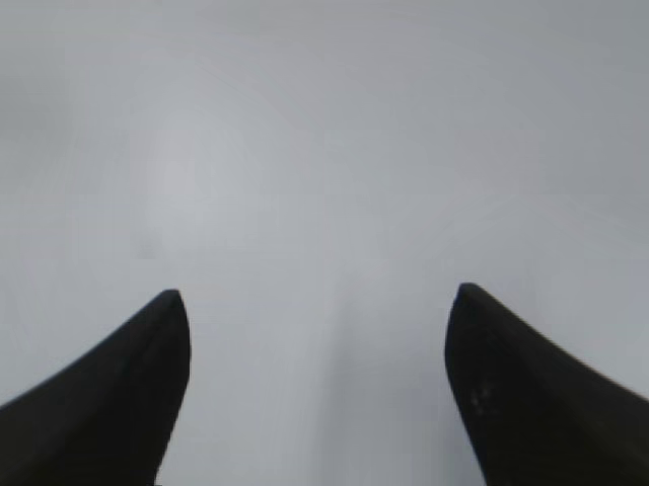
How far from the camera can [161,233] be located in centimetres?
29.1

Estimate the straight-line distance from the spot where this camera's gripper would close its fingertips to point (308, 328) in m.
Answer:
0.173

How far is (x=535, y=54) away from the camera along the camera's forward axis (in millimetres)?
306

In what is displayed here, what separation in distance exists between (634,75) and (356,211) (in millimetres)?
190

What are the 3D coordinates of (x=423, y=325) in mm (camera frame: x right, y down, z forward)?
(57, 59, 292)

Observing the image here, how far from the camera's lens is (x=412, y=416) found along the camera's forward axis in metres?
0.288

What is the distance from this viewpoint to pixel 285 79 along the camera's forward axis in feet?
0.983

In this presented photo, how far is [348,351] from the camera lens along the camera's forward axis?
29.0 cm

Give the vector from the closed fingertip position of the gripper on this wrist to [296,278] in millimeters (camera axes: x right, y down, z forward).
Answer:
(-16, 7, 171)

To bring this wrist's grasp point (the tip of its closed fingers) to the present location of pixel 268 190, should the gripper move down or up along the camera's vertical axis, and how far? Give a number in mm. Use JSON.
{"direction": "up", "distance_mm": 45}

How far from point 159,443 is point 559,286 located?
10.25 inches

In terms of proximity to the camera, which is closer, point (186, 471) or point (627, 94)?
point (186, 471)

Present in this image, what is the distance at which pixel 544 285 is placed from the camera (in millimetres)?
296

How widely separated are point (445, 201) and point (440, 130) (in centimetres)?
4.4

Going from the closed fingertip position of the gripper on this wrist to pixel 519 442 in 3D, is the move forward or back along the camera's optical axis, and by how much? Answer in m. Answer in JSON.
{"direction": "back", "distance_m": 0.033}

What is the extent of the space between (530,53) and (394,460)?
255 mm

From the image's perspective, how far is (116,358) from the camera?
8.5 cm

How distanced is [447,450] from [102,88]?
291 mm

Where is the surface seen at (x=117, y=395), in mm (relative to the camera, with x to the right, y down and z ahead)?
(-32, 27, 78)

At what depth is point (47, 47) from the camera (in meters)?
0.296

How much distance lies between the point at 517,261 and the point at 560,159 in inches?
2.66

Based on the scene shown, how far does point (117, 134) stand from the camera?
0.965 ft

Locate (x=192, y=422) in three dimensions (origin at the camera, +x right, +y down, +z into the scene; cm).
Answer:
(-7.6, 11.2, 28.4)
